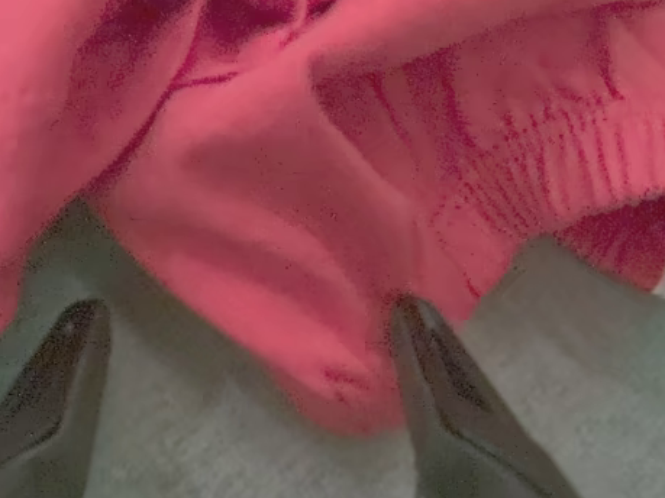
1. Depth reading at the point at (348,197)?
[A] 6.1 inches [B] 9.0 inches [C] 4.2 inches [D] 2.8 inches
C
2. Depth reading at the point at (375,58)?
[A] 8.2 inches [B] 4.1 inches
B
3. Depth reading at the point at (139,433)?
[A] 8.8 inches [B] 4.5 inches
B
4. Depth reading at the point at (160,495)?
[A] 2.0 inches [B] 3.0 inches [C] 4.4 inches [D] 6.5 inches
C
5. Depth reading at the point at (300,96)?
[A] 13.3 inches [B] 7.1 inches [C] 2.0 inches [D] 3.8 inches
D
6. Depth reading at the point at (52,123)?
[A] 3.6 inches [B] 7.1 inches
A
